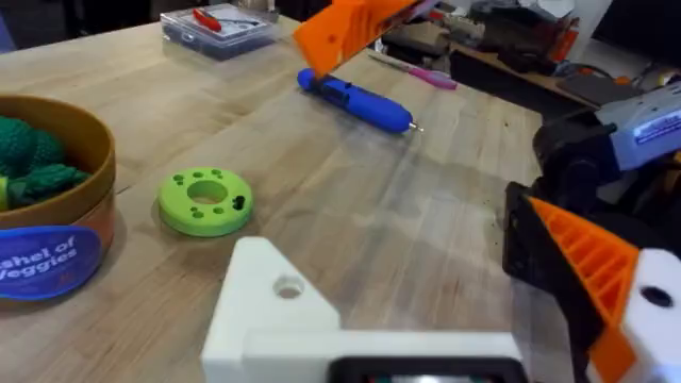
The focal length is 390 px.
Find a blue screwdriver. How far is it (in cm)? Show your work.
Pixel: (356, 98)
Opposite edges: (298, 72), (410, 126)
Span in pixels = sqrt((410 - 298)^2 + (126 - 72)^2) = 124 px
Physical span: about 21.1 cm
Distance from the camera = focal length * physical span / span in pixels = 390 * 21.1 / 124 = 66.4 cm
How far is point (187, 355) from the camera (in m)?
0.273
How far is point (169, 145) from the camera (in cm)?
45.6
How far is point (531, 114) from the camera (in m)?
0.878
